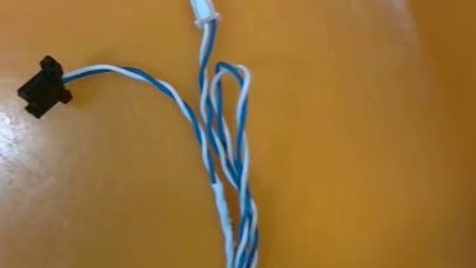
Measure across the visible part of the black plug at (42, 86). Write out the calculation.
Real size: about 1.0 cm
Endpoints: (21, 99), (62, 76)
Apparent size = sqrt((62 - 21)^2 + (99 - 76)^2) = 47 px
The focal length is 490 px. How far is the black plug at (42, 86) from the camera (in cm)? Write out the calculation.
Depth = focal length * real size / apparent size = 490 * 1.0 / 47 = 10.4 cm
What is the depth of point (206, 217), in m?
0.125
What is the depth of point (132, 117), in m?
0.122
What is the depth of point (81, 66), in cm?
12.0
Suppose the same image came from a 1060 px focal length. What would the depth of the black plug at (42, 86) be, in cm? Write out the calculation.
Depth = focal length * real size / apparent size = 1060 * 1.0 / 47 = 22.6 cm
